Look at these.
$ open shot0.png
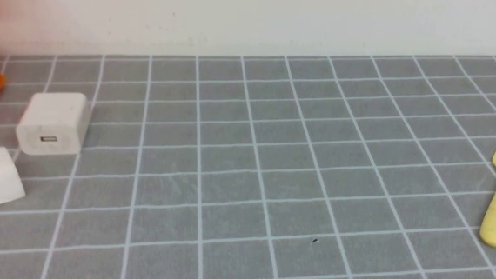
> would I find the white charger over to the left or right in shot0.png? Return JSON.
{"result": "left"}
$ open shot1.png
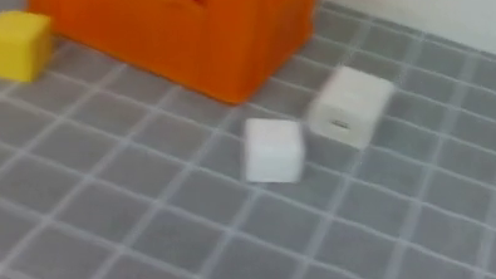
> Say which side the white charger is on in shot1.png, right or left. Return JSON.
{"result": "right"}
